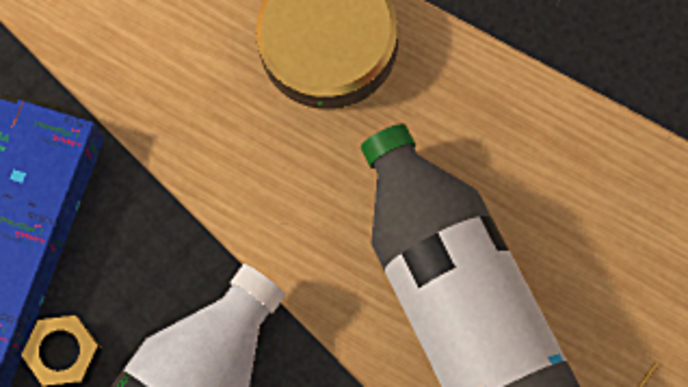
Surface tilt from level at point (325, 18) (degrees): 0
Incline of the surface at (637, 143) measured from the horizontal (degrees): 0
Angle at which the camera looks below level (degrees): 76
